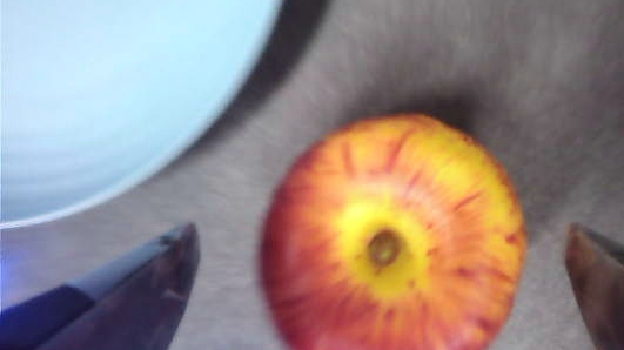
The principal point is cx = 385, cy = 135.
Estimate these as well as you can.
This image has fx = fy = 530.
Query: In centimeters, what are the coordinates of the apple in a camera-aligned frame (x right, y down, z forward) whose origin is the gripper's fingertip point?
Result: (0.2, 0.1, -0.7)
